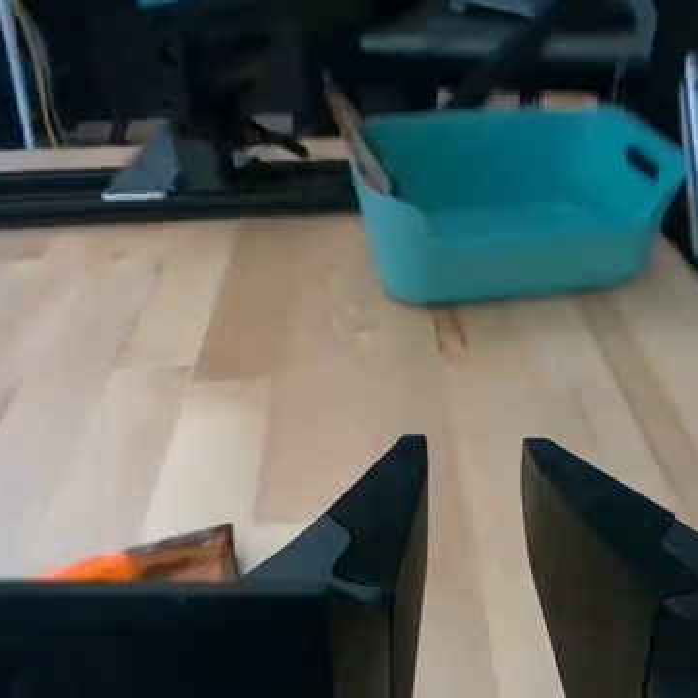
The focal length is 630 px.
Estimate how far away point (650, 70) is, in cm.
47.9
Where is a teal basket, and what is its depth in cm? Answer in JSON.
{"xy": [512, 185], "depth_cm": 49.4}
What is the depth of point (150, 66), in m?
0.440
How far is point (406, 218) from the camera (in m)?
0.360
